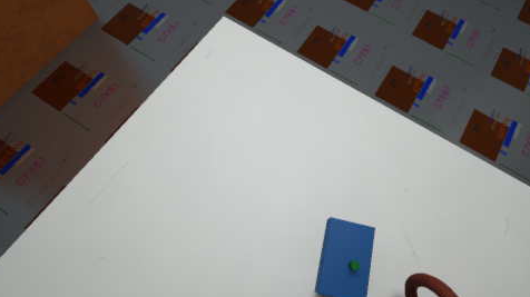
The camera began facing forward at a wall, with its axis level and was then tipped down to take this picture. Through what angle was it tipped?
68 degrees

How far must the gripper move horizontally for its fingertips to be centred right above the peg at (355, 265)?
85 mm

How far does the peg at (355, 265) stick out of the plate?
10 mm

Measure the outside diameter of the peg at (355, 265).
8 mm

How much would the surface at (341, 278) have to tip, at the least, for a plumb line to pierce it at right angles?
0 degrees

